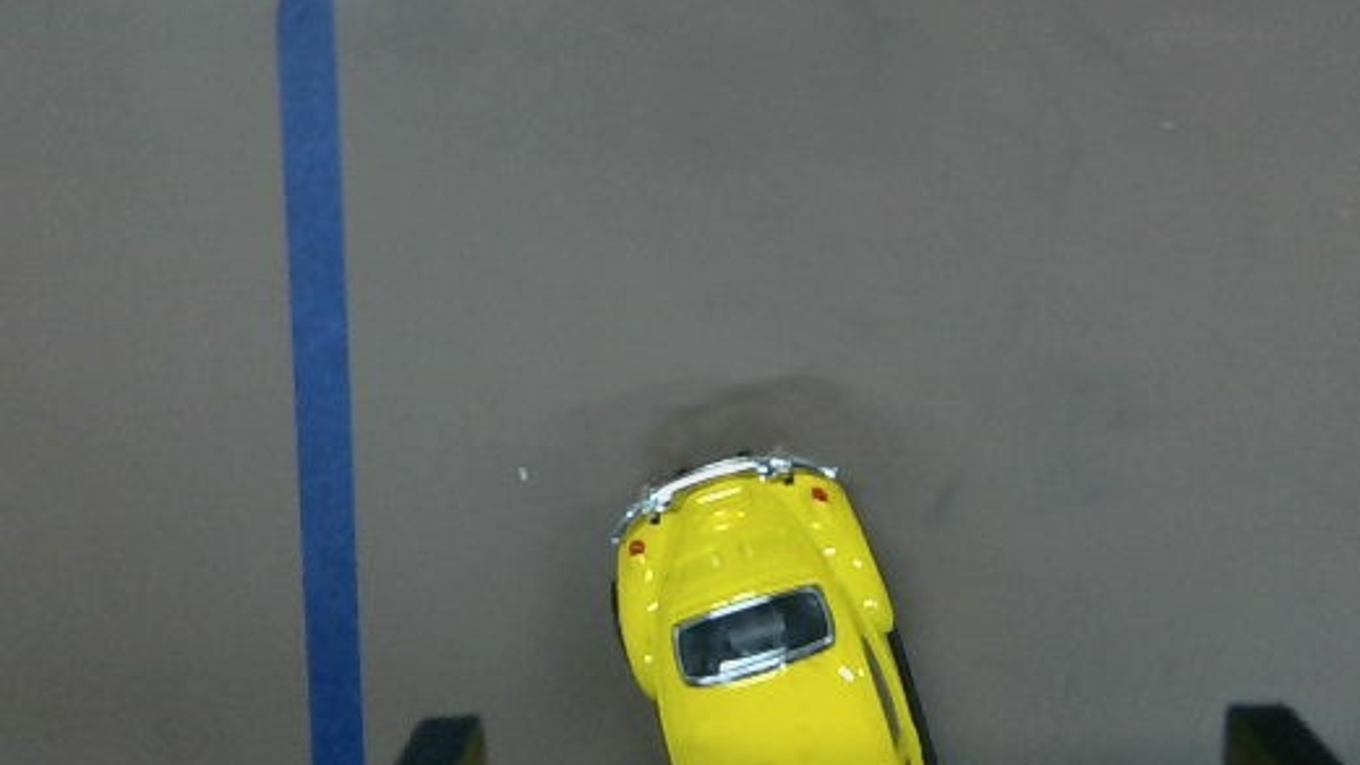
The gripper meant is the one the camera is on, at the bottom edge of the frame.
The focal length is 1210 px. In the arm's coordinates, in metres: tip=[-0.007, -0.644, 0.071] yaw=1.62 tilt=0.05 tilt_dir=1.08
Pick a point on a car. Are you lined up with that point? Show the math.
Car: pixel (755, 614)
Where the gripper would land: (822, 633)
Offset right in the image ≈ -0.011 m
Offset up in the image ≈ 0.003 m
Image right, in the arm's axes = (cos(yaw), sin(yaw)) = (cos(1.62), sin(1.62)) = (-0.049, 0.999)
Image up, in the arm's axes = (-sin(yaw), cos(yaw)) = (-0.999, -0.049)
Move = offset right · image right + offset up · image up = -0.011 · (-0.049, 0.999) + 0.003 · (-0.999, -0.049) = (-0.002, -0.011) m
Target = tip + move = (-0.007, -0.644) + (-0.002, -0.011) = (-0.009, -0.655) m
Length of the move = √((-0.002)² + (-0.011)²) = 0.011 m
Lined up (within 0.02 m)? 0.011 < 0.02, so yes
